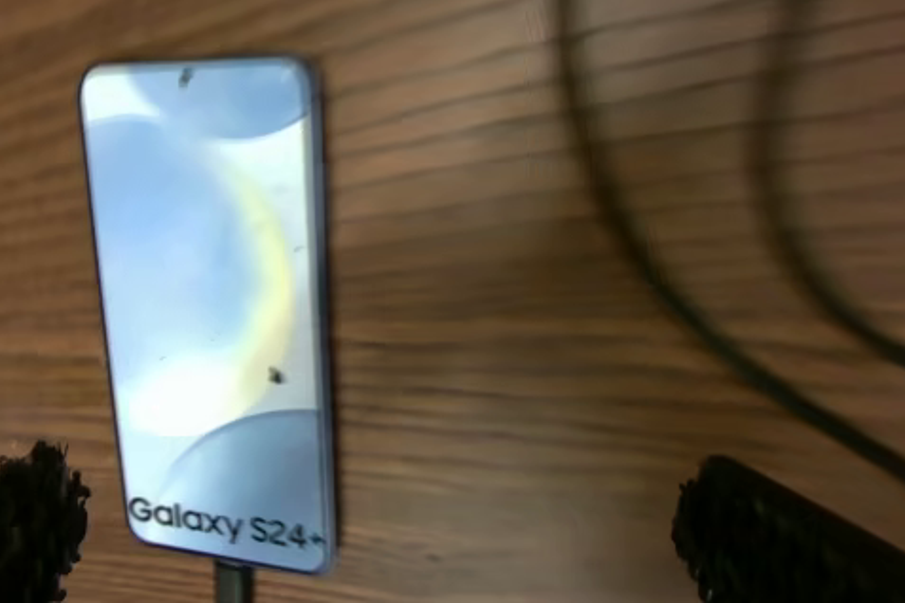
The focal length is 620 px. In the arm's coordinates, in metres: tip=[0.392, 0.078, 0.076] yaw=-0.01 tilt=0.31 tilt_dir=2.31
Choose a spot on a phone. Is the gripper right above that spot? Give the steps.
Phone: pixel (202, 127)
Going straight down, the gripper lands at: (461, 322)
Gap right in the image ≈ -0.075 m
Gap up in the image ≈ 0.054 m
Image right, in the arm's axes = (cos(yaw), sin(yaw)) = (cos(-0.01), sin(-0.01)) = (1.000, -0.010)
Image up, in the arm's axes = (-sin(yaw), cos(yaw)) = (0.010, 1.000)
Move = gap right · image right + gap up · image up = -0.075 · (1.000, -0.010) + 0.054 · (0.010, 1.000) = (-0.074, 0.055) m
Target = tip + move = (0.392, 0.078) + (-0.074, 0.055) = (0.318, 0.133) m
Length of the move = √((-0.074)² + 0.055²) = 0.092 m
Lined up (within 0.02 m)? 0.092 ≥ 0.02, so no
